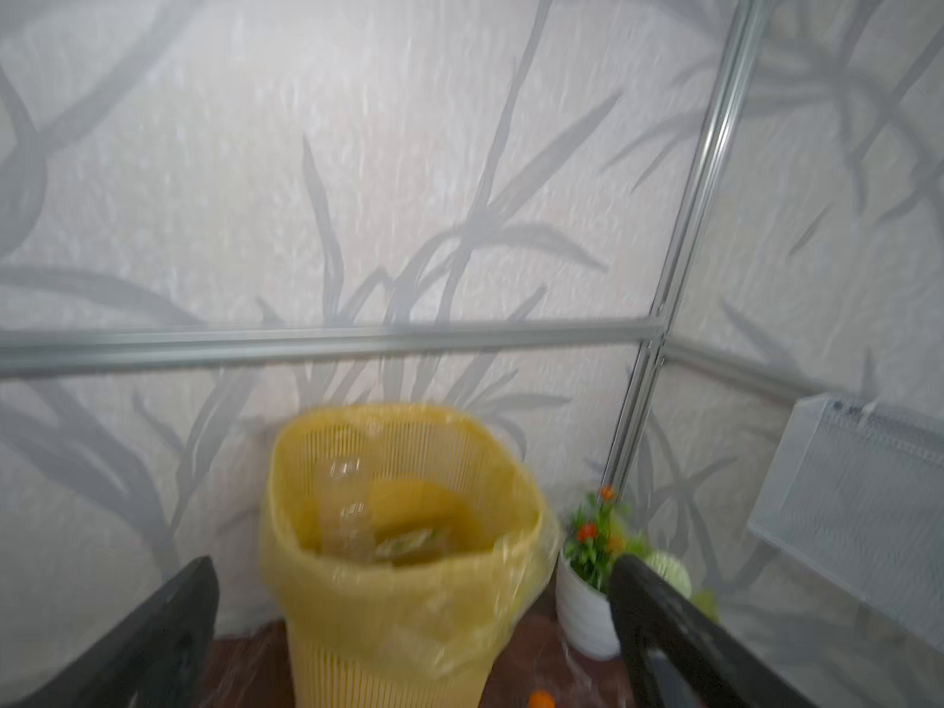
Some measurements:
**Question:** Shift the hand to face the bin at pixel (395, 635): how much over and up or down? Reply in plain English.
**Answer:** Just 0.4 inches left and 7.8 inches down.

**Question:** What forward distance along the approach axis separates the fingertips from the bin? Reply in plain English.
**Answer:** Roughly 4.0 inches.

